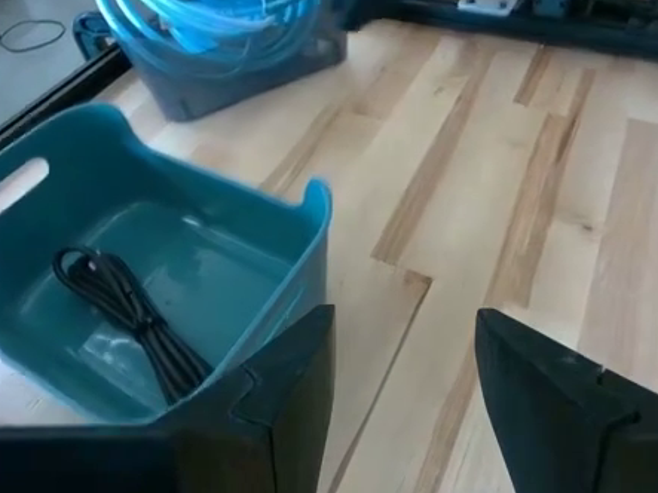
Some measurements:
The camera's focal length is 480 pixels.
The surface at x=199, y=360 from the surface at x=441, y=333, distance?

~13.5 cm.

The surface at x=569, y=48 from the surface at x=164, y=331, distance?

~41.0 cm.

The surface at x=418, y=110 from the surface at x=602, y=434, distance?

~36.2 cm.

Tell me the distance from the viewpoint to the surface at x=569, y=48.

~41.8 cm.

How much more distant than the surface at x=602, y=434 is the surface at x=441, y=333?

~21.2 cm.

